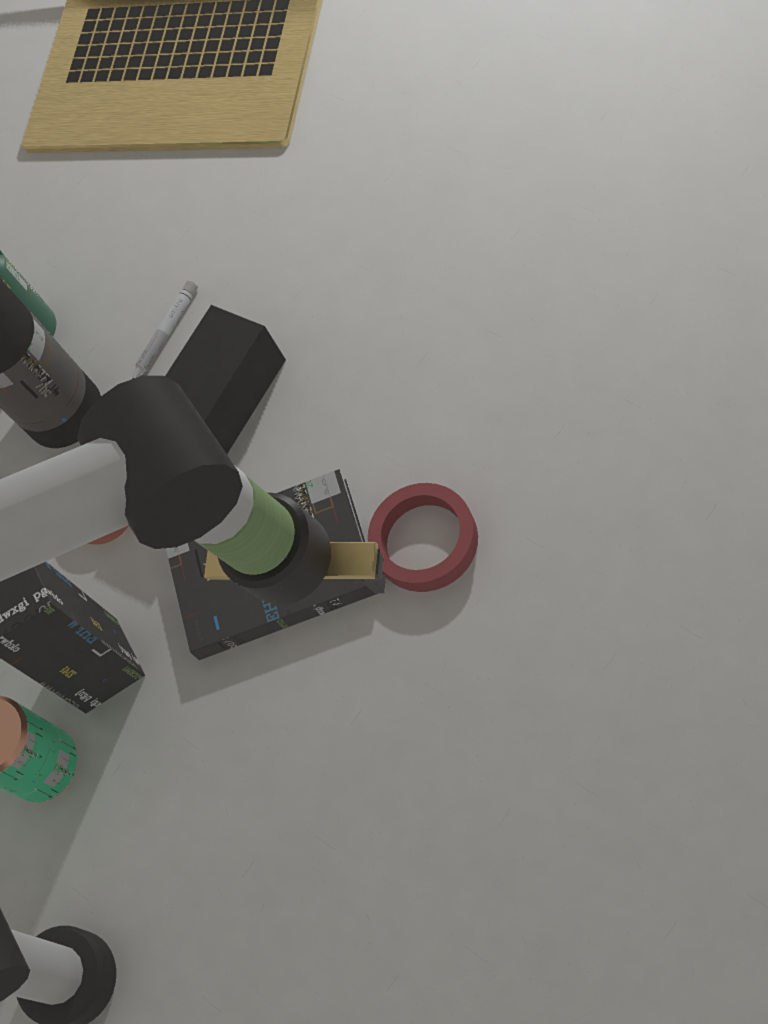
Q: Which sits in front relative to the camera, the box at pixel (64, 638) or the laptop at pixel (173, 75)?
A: the box
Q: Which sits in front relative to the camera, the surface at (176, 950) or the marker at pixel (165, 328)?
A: the surface at (176, 950)
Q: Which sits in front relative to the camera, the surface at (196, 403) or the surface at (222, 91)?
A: the surface at (196, 403)
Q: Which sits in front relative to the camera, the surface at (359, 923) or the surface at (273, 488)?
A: the surface at (359, 923)
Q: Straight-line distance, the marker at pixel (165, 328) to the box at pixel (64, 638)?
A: 1.4 feet
